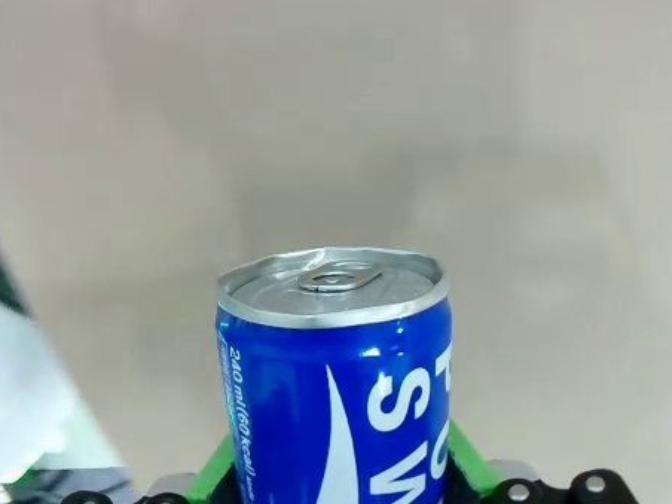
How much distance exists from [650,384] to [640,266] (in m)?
0.05

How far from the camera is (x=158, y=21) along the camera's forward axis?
0.552 feet

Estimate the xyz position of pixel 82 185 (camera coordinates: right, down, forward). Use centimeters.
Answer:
(-10.0, -2.7, 19.7)

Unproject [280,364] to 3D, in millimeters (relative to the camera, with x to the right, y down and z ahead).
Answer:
(-10, 20, 94)

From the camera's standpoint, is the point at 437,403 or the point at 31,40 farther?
the point at 31,40

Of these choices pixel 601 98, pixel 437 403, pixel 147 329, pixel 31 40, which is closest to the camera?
pixel 437 403

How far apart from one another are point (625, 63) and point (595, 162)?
3.5cm

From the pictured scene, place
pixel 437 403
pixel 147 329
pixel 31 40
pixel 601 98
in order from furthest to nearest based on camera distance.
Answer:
pixel 147 329 → pixel 31 40 → pixel 601 98 → pixel 437 403

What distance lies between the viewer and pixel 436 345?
10.0 cm

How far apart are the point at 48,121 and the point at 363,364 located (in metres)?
0.17

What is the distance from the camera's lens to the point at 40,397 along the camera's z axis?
361mm

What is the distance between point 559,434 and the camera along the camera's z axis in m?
0.20

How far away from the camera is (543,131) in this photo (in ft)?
0.53

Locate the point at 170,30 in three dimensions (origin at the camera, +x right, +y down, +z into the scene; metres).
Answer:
(-0.056, -0.076, 0.169)

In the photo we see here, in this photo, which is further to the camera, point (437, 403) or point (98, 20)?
point (98, 20)

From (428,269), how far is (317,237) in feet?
0.26

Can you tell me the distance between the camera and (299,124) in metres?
0.17

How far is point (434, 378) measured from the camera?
10.0cm

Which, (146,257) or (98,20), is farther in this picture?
(146,257)

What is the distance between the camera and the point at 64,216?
204 millimetres

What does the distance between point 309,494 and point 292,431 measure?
0.01 metres

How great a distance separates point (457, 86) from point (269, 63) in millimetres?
61

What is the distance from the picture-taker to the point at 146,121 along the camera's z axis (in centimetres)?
18.3
